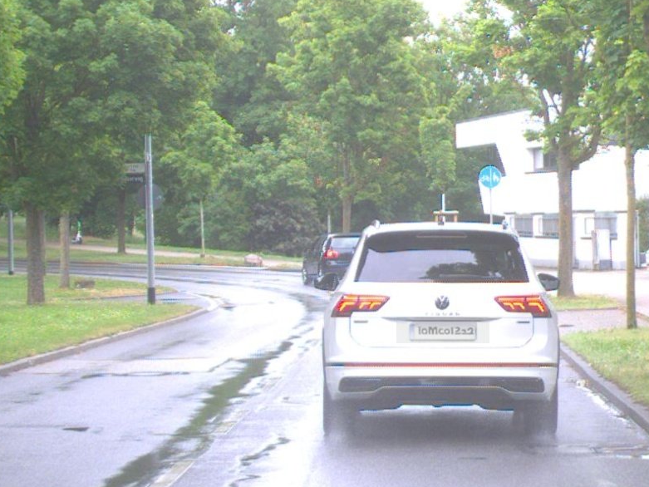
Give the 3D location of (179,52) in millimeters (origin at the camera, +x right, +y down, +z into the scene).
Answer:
(-2924, -3817, 57552)

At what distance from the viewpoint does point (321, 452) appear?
1946cm

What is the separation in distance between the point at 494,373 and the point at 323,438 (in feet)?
4.36

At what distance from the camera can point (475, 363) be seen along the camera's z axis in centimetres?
2064

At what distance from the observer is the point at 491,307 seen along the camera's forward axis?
67.8 feet

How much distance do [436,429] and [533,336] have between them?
98 cm

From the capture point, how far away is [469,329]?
20685 mm

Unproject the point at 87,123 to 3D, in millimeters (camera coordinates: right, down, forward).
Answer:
(-4741, -2395, 57350)

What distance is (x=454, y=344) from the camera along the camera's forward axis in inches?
814

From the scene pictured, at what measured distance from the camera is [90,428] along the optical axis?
22.1 metres

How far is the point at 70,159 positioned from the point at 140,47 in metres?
3.49

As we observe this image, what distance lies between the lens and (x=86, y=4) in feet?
188

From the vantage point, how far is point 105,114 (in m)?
57.6

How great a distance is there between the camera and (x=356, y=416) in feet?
68.3

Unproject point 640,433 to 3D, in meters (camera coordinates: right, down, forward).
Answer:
(2.38, 1.42, 21.40)

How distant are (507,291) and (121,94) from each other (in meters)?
37.6
